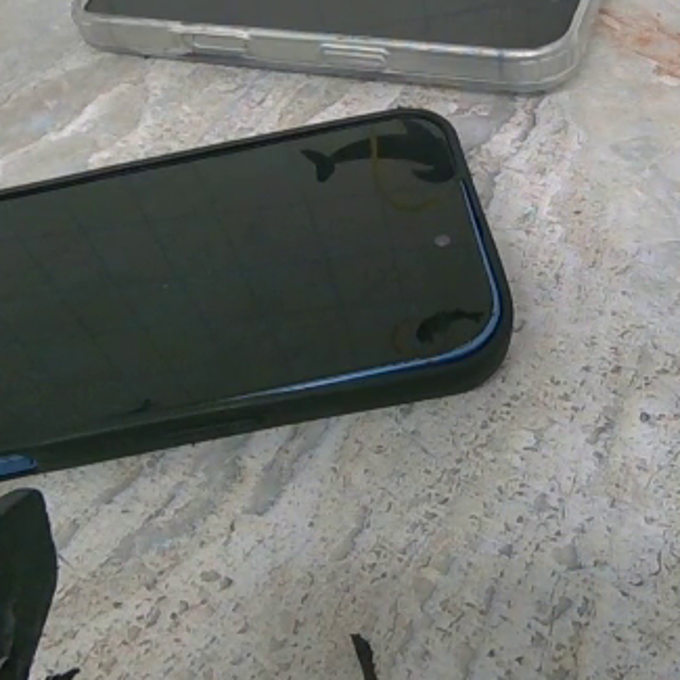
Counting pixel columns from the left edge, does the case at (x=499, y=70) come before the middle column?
no
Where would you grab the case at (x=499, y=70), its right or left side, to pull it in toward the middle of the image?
left
